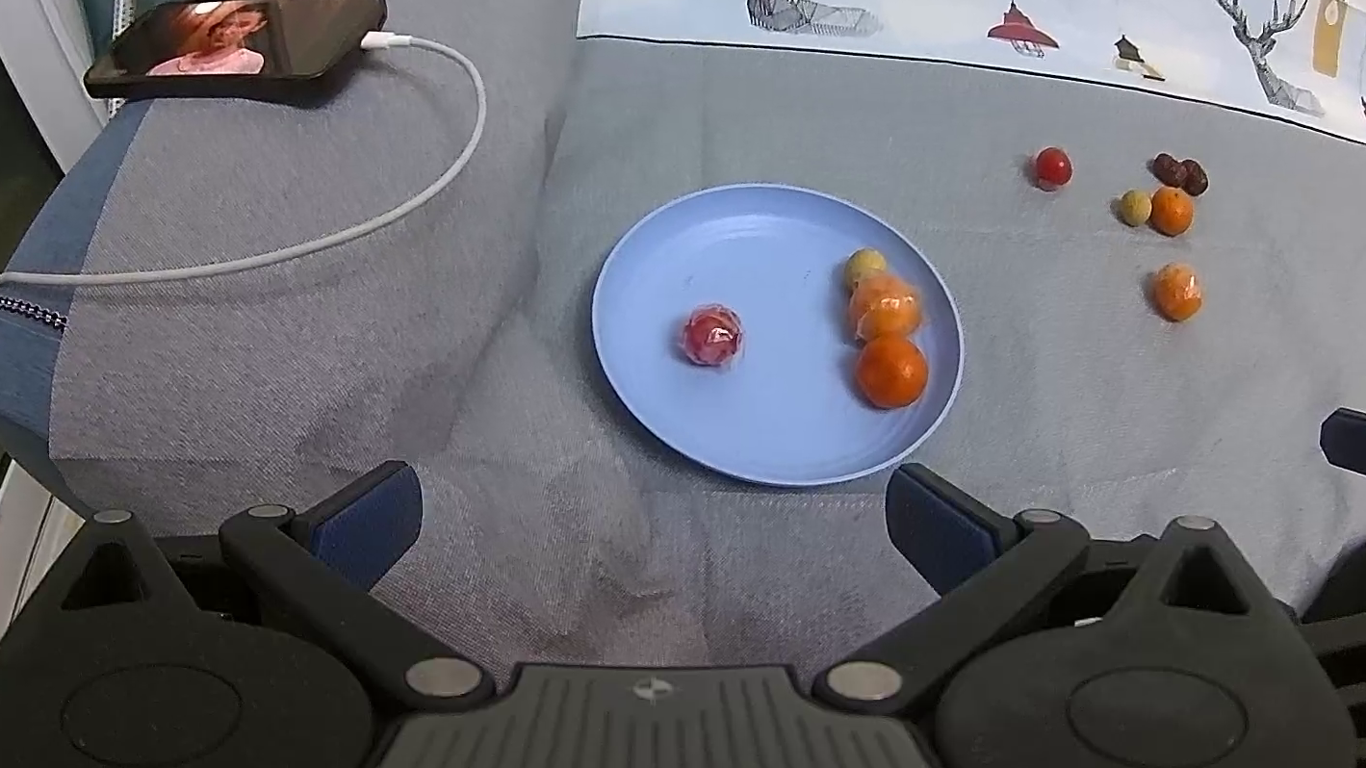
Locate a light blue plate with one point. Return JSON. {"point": [757, 451]}
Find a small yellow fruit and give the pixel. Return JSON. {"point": [866, 264]}
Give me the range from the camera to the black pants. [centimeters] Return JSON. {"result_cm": null}
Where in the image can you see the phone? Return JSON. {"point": [237, 46]}
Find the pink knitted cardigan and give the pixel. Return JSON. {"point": null}
